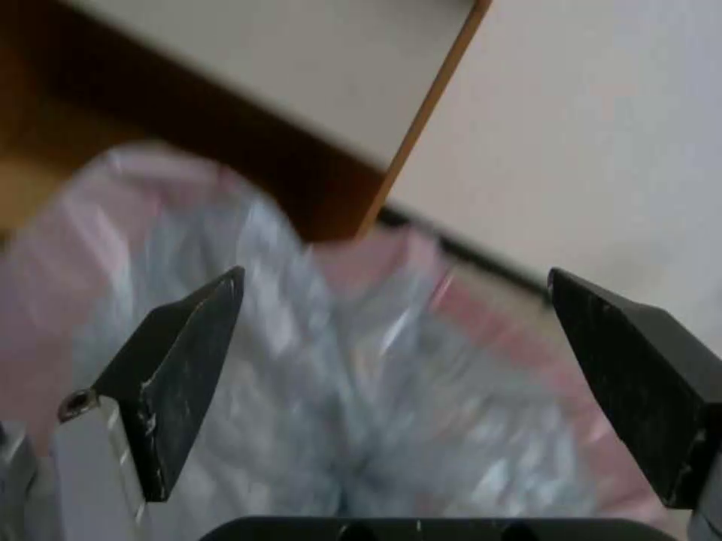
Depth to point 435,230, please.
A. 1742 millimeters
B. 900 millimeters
B. 900 millimeters
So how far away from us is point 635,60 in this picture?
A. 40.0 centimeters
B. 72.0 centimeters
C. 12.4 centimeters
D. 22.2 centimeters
B. 72.0 centimeters
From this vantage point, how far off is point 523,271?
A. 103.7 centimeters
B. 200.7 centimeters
A. 103.7 centimeters
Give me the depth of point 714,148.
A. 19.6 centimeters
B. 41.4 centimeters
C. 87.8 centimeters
C. 87.8 centimeters
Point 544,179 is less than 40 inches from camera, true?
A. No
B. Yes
B. Yes
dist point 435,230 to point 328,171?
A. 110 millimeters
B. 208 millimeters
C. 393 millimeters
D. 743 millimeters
C. 393 millimeters
